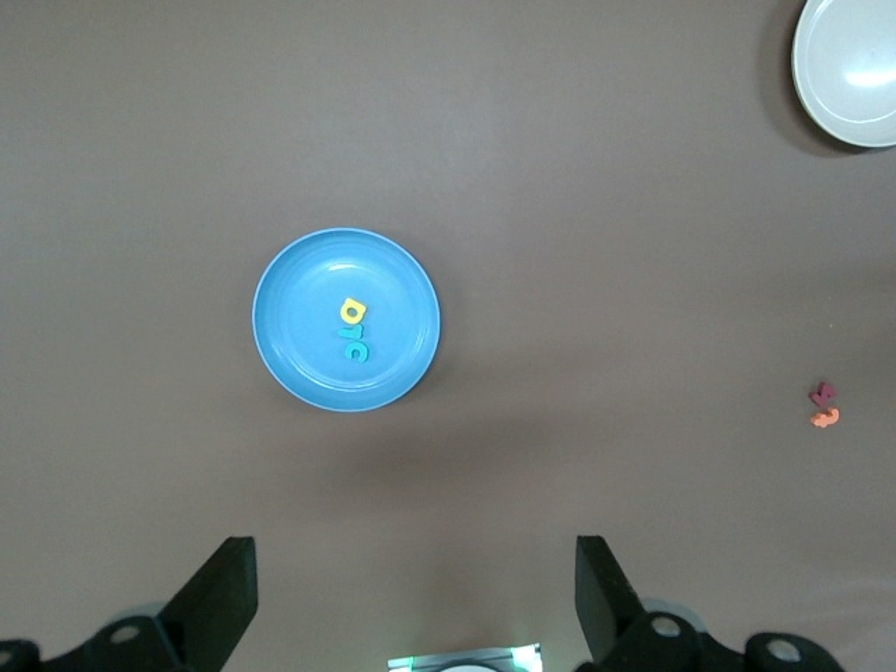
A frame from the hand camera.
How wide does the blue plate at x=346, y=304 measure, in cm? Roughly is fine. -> ~20 cm.
